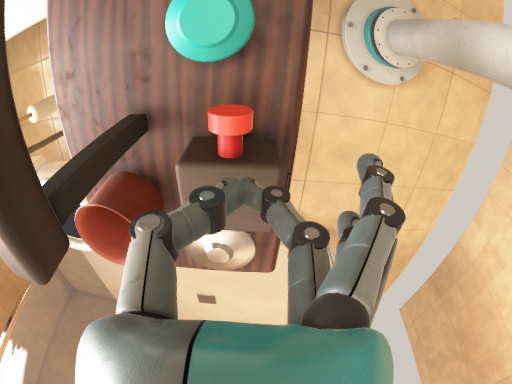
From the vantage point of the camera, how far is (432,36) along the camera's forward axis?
0.448 metres

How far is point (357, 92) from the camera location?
3.262ft

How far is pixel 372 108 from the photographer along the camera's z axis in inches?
40.83

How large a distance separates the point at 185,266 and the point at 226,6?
48.0 centimetres

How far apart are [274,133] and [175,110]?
0.137 metres

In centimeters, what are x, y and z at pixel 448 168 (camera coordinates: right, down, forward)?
(134.8, -16.5, 122.6)

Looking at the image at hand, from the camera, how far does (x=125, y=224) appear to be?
1.268ft

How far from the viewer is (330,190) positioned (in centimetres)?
133.9

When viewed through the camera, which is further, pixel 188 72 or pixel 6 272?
pixel 6 272

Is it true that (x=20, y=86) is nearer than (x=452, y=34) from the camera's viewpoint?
No

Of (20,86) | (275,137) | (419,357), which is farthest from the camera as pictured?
(419,357)

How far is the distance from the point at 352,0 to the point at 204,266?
1.187m

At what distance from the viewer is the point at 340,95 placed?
100.9cm

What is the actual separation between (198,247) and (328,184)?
1.048 meters

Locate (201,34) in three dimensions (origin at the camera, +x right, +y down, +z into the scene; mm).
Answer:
(-57, -165, 200)

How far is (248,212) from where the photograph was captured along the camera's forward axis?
0.901ft

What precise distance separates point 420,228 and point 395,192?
0.563 metres

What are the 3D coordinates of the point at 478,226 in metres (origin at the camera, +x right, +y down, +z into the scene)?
(2.082, 0.323, 1.441)

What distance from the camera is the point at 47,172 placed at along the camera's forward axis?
0.729m

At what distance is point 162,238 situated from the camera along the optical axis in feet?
0.259

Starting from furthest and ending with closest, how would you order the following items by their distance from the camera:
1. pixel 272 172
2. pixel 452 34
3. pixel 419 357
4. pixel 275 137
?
pixel 419 357 → pixel 452 34 → pixel 275 137 → pixel 272 172

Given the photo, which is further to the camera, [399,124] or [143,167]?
[399,124]

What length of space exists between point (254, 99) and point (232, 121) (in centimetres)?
8.1
